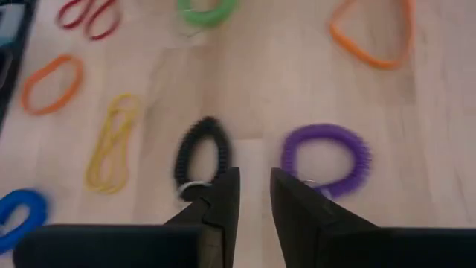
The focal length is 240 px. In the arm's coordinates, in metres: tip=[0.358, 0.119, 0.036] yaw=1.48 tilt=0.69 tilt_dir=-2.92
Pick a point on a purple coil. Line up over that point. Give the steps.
Purple coil: pixel (328, 131)
Going straight down, the gripper lands at: (271, 185)
Gap right in the picture ≈ 0.037 m
Gap up in the picture ≈ 0.032 m
Picture right, in the arm's axes = (cos(yaw), sin(yaw)) = (cos(1.48), sin(1.48)) = (0.091, 0.996)
Picture up, in the arm's axes = (-sin(yaw), cos(yaw)) = (-0.996, 0.091)
Move = gap right × picture right + gap up × picture up = 0.037 × (0.091, 0.996) + 0.032 × (-0.996, 0.091) = (-0.029, 0.040) m
New position = tip + move = (0.358, 0.119) + (-0.029, 0.040) = (0.329, 0.159) m
Distance to move = √((-0.029)² + 0.040²) = 0.049 m
Lined up before moving (within 0.02 m)? 0.049 ≥ 0.02, so no
